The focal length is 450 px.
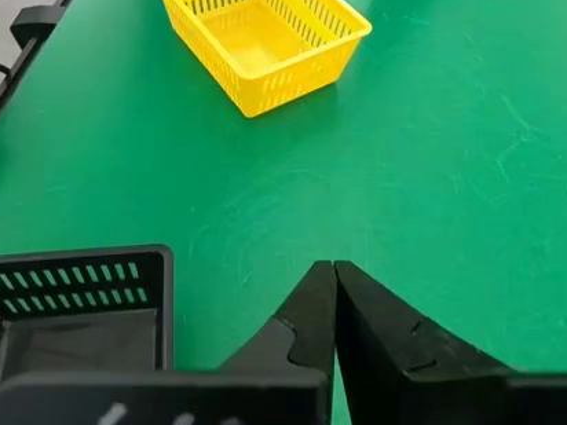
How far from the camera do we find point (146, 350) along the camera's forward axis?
0.815ft

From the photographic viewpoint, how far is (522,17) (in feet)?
1.428

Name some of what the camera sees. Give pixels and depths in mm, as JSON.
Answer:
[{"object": "black basket", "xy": [39, 323], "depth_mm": 251}]

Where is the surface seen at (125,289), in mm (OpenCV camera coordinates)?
(-85, 41, 242)

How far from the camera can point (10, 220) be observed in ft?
0.941

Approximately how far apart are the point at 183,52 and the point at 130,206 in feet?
0.515

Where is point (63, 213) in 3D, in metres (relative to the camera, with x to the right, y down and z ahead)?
(-0.143, 0.001, 0.292)

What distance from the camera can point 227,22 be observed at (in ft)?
1.315

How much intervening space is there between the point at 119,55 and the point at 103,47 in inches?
0.72

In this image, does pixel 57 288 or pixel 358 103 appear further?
pixel 358 103

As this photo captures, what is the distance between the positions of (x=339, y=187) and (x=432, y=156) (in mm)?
80

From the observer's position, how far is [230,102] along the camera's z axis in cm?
35.3

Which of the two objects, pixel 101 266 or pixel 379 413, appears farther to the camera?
pixel 101 266

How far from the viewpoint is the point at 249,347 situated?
0.065 m

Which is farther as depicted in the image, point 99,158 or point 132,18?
point 132,18

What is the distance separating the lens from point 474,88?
1.234 ft

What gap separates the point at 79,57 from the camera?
37.0 centimetres

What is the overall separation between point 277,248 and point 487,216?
14.9 centimetres
